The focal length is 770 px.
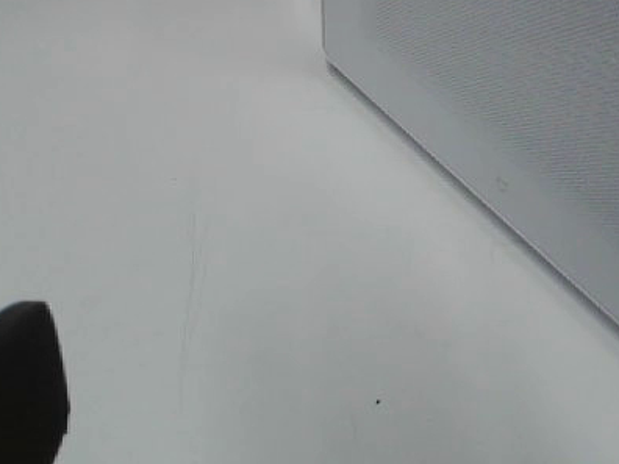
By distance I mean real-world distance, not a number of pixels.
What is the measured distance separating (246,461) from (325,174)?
7.14 inches

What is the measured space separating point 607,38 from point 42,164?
1.146 feet

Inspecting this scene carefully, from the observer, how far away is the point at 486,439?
0.38 m

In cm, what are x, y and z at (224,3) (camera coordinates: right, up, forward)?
(-6.6, 17.7, 59.2)

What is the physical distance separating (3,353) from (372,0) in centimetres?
37.8

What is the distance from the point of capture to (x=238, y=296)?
432 mm

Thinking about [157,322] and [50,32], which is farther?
[50,32]

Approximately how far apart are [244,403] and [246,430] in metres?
0.01

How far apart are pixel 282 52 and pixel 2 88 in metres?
0.19

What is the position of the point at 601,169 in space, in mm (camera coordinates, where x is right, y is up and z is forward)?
(135, 29, 348)

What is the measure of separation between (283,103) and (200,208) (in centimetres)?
10.1

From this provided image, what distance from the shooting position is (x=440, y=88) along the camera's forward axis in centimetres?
43.1

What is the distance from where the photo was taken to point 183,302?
43.2cm

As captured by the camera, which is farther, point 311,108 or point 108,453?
point 311,108

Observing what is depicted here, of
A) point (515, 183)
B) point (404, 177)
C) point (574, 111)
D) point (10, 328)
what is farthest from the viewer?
point (404, 177)

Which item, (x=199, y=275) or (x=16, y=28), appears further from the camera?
(x=16, y=28)

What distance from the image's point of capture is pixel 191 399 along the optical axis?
1.304 ft

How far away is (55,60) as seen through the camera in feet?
1.84

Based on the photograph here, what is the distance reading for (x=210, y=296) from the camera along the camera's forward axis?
0.43 m

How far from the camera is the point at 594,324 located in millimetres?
410

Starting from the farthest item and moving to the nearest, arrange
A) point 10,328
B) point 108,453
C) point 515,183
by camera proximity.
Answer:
1. point 515,183
2. point 108,453
3. point 10,328

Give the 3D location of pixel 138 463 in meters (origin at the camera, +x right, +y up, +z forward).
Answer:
(-0.078, -0.106, 0.380)

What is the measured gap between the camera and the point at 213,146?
19.72 inches
